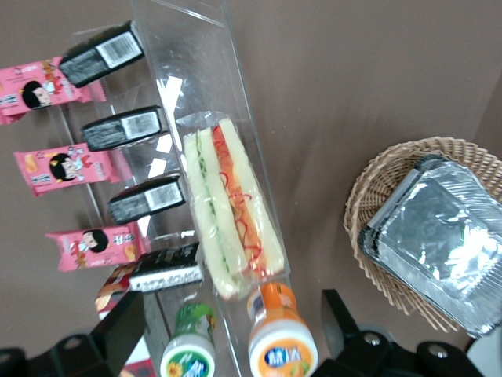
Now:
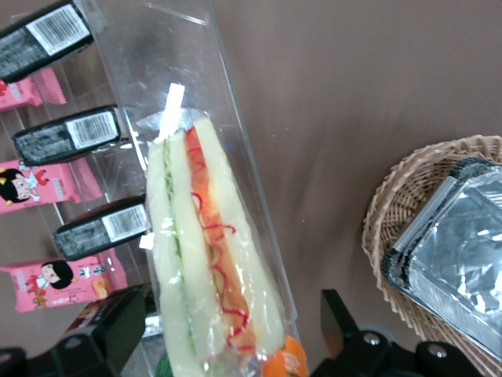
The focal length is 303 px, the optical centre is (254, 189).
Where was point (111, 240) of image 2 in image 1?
[151, 209]
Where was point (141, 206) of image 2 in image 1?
[175, 183]
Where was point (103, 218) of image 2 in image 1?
[146, 192]
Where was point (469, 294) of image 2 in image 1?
[428, 265]
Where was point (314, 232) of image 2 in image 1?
[305, 213]
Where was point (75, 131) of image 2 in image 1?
[128, 125]
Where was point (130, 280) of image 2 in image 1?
[153, 247]
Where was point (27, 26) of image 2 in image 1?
[97, 47]
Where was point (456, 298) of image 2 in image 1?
[417, 268]
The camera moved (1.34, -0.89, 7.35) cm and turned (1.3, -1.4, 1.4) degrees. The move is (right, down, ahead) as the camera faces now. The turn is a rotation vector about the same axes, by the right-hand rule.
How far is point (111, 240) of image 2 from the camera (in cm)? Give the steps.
Match in image 1: (151, 209)
Lens distortion: small
With the camera's turn undone = (151, 209) rotated by (-1.3, 1.4, -1.4) degrees = (160, 218)
Parallax in x = 160 − 111 = 49 px
Pixels from centre = 160 − 254 = -94 px
Depth = (focal length × move right − pixels from centre × move ahead) / parallax = (303 × 1.34 − (-94) × 7.35) / 49 = (406.02 − (-690.9)) / 49 = 1096.92 / 49 = 22.4 cm
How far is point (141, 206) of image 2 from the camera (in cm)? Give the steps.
Match in image 1: (175, 183)
Lens distortion: small
With the camera's turn undone = (175, 183) rotated by (-1.3, 1.4, -1.4) degrees = (183, 192)
Parallax in x = 183 − 141 = 42 px
Pixels from centre = 183 − 254 = -71 px
Depth = (focal length × move right − pixels from centre × move ahead) / parallax = (303 × 1.34 − (-71) × 7.35) / 42 = (406.02 − (-521.85)) / 42 = 927.87 / 42 = 22.1 cm
